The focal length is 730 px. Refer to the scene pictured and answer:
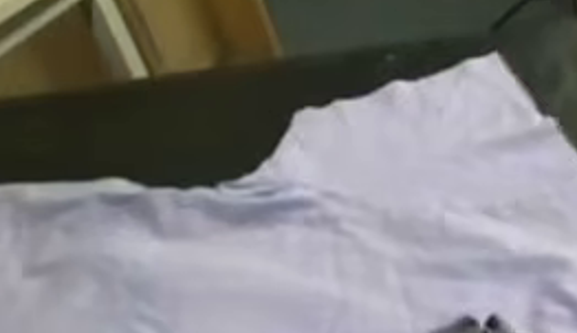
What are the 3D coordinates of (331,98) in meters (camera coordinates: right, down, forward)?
(0.032, -0.049, 0.530)

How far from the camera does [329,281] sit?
0.363m

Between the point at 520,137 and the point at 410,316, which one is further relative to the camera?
the point at 520,137

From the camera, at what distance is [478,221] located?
0.357 metres

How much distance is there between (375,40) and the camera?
107.48 inches

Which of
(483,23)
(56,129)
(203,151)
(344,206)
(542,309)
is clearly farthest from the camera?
(483,23)

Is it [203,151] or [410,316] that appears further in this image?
[203,151]

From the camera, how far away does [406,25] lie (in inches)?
108.82

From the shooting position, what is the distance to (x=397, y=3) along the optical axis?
116.77 inches

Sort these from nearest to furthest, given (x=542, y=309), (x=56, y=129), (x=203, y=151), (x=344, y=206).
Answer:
(x=542, y=309), (x=344, y=206), (x=203, y=151), (x=56, y=129)

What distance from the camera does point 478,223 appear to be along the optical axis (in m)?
0.355

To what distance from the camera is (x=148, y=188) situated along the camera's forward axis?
0.499 m

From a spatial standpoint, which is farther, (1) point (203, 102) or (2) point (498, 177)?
(1) point (203, 102)

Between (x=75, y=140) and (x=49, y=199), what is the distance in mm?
84

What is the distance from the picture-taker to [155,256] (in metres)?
0.435

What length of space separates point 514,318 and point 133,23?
6.615 feet

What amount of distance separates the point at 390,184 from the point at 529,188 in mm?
82

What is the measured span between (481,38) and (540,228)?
0.752 feet

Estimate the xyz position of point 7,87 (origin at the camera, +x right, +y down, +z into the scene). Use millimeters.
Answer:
(-857, -248, 2517)

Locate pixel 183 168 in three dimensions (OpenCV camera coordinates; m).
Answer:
(-0.067, 0.002, 0.514)

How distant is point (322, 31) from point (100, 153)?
245.6cm

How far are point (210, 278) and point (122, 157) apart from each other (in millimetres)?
187

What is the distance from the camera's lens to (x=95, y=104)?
0.658 metres
